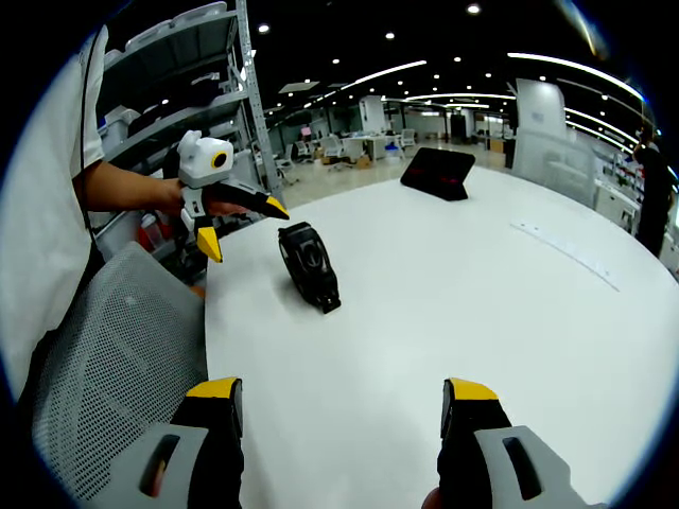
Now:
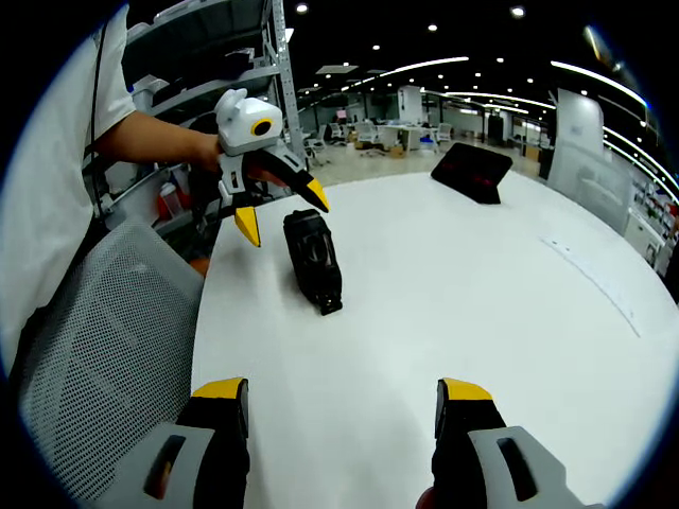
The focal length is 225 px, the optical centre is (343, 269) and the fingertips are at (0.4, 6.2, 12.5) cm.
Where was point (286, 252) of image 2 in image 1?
[282, 263]
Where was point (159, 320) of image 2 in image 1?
[167, 344]
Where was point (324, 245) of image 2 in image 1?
[319, 251]
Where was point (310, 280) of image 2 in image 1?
[309, 284]
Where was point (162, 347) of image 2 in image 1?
[173, 369]
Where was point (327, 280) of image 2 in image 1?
[322, 284]
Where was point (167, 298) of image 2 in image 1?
[171, 321]
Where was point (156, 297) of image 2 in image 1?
[161, 321]
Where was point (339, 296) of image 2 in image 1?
[337, 295]
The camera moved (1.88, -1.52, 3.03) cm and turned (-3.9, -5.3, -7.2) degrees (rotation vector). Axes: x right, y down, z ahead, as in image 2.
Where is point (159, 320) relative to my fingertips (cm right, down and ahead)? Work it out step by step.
Match in image 1: (167, 344)
Lens distortion: too large to triangulate
Depth: about 20.3 cm
Right of the camera: about -22.5 cm
Down from the camera: about 6.3 cm
From the fingertips = (right, down, depth) - fingertips = (-22.5, 6.3, 20.3) - (0.4, 6.2, 12.5) = (-22.9, 0.1, 7.8) cm
Between the fingers? no
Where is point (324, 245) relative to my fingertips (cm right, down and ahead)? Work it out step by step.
Match in image 1: (319, 251)
Lens distortion: small
With the camera's turn undone = (319, 251) rotated by (3.9, 5.3, 7.2) degrees = (343, 234)
Parallax in x = 343 - 324 = 19 px
Pixels from centre = 343 - 343 = 0 px
Depth = (focal length * move right - pixels from centre * move ahead) / parallax = (225 * 1.88 - 0 * 3.03) / 19 = (423 - 0) / 19 = 423 / 19 = 22.3 cm
Right of the camera = (x - centre x) * depth / focal length = (324 - 343) * 22.3 / 225 = -1.9 cm
Down from the camera = (y - centre y) * depth / focal length = (245 - 269) * 22.3 / 225 = -2.4 cm
From the fingertips = (right, down, depth) - fingertips = (-1.9, -2.4, 22.3) - (0.4, 6.2, 12.5) = (-2.3, -8.6, 9.8) cm
Between the fingers? no
